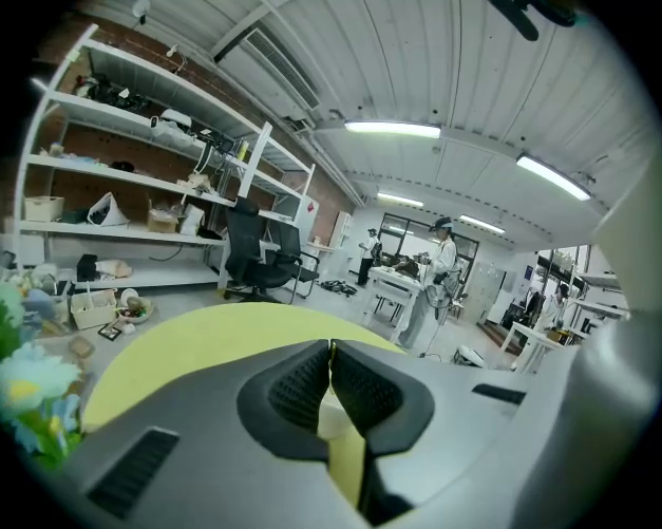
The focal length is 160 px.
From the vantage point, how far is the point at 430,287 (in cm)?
188.6

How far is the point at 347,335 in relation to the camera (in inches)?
17.81

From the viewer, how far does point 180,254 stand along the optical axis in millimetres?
1797

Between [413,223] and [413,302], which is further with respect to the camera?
[413,223]

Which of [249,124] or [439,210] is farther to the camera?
[439,210]

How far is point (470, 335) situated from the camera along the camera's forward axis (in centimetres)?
322.8

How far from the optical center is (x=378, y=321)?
267.9 cm

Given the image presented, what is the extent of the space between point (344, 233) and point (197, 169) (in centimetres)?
518.5

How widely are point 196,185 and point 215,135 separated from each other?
556 mm

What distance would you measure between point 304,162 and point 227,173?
75.58 inches

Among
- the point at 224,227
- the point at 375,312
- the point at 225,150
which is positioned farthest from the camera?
the point at 375,312

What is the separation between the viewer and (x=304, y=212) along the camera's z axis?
2.887m

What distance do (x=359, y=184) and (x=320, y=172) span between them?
1.849 meters

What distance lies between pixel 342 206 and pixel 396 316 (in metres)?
4.371

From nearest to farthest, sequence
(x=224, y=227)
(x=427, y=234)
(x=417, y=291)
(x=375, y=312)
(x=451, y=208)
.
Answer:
(x=417, y=291) < (x=224, y=227) < (x=375, y=312) < (x=451, y=208) < (x=427, y=234)

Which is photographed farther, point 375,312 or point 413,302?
point 375,312

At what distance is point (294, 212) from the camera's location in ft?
9.006

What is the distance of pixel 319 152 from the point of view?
10.225 feet

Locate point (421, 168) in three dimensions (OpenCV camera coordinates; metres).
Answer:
(2.087, -2.197, 3.058)

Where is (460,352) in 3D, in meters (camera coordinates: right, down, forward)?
(1.944, 1.319, 1.845)

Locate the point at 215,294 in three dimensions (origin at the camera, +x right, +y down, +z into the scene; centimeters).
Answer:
(-148.6, 38.8, 179.1)

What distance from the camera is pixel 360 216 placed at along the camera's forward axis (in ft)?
20.537

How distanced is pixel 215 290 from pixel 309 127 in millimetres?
3182
